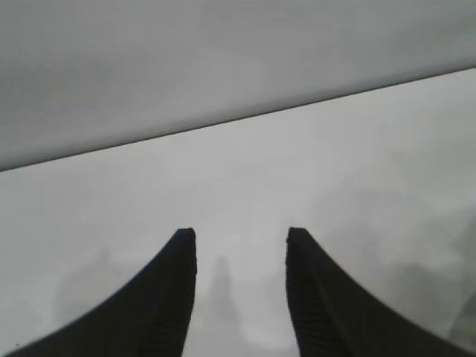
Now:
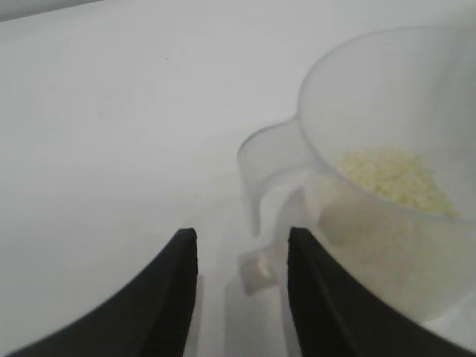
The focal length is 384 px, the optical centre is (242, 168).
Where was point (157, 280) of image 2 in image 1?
on the gripper
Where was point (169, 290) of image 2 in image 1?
on the gripper
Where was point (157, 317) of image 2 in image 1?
on the gripper
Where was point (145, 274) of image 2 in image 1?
on the gripper
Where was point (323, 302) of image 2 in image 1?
on the gripper
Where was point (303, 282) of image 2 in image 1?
on the gripper
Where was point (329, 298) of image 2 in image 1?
on the gripper
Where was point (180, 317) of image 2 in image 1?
on the gripper
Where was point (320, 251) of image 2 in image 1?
on the gripper
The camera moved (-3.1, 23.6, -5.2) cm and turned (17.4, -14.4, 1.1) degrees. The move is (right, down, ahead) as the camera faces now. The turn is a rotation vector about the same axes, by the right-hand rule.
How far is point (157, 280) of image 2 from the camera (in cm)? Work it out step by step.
Match in image 1: it moves with the camera, so can't triangulate
Depth ≈ 8.8 cm
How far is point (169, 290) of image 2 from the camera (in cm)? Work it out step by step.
Match in image 1: it moves with the camera, so can't triangulate
Depth ≈ 8.4 cm
